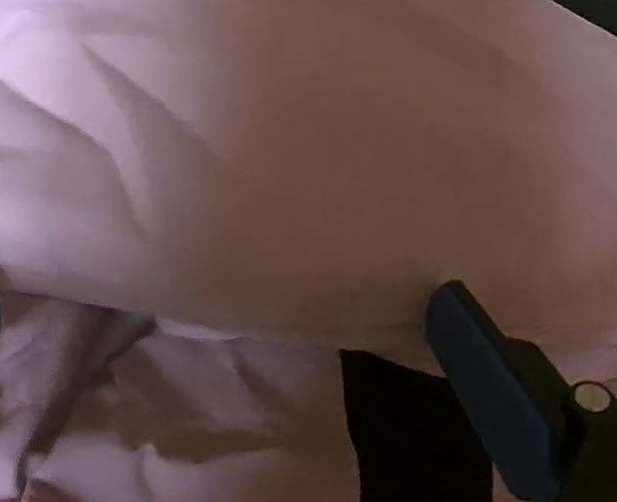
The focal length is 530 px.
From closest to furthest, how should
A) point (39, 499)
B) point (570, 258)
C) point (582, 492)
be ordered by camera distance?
point (582, 492), point (39, 499), point (570, 258)

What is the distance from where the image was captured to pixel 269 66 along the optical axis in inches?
4.22

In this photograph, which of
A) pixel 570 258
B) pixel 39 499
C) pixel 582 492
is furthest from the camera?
pixel 570 258

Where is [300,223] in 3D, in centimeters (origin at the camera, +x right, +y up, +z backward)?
(-0.2, 0.6, -10.6)

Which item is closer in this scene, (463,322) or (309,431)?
(463,322)

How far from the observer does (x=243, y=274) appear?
105mm

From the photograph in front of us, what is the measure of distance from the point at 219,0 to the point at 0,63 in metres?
0.06

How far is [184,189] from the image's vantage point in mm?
102

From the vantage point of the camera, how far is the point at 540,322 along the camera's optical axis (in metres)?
0.12

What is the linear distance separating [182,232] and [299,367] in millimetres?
53

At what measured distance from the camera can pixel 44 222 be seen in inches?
3.84

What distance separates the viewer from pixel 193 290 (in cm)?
10.5

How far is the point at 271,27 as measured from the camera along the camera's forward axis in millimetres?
107

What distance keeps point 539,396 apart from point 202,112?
0.274ft

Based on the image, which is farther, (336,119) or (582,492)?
(336,119)

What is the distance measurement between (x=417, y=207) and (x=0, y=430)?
102 mm

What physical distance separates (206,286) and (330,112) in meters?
0.04

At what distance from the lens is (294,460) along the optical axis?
12.1 centimetres

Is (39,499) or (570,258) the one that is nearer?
(39,499)

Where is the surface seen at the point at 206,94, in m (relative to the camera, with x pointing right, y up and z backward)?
(-0.021, 0.032, -0.104)

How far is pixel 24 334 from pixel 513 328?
4.37 inches

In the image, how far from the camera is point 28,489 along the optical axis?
9.4cm

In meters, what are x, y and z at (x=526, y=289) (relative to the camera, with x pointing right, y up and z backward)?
(0.051, -0.011, -0.117)
